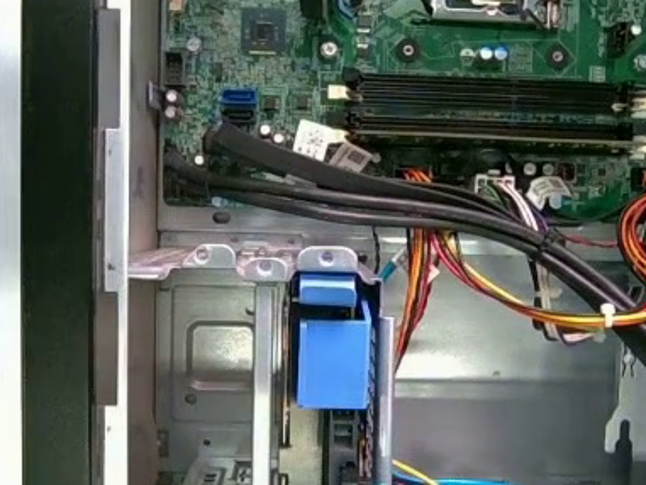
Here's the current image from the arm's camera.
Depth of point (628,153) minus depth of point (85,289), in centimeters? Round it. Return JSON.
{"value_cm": 16}
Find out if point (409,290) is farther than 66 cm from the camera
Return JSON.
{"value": false}
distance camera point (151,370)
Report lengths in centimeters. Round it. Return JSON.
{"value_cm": 34}
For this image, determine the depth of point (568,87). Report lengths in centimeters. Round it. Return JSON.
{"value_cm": 33}
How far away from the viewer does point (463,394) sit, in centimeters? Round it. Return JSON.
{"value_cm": 36}
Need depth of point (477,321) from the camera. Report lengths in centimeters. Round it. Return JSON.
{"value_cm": 36}
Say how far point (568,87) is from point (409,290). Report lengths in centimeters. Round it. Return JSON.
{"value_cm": 14}
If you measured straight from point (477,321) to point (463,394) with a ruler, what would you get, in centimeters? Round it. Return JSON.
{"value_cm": 4}
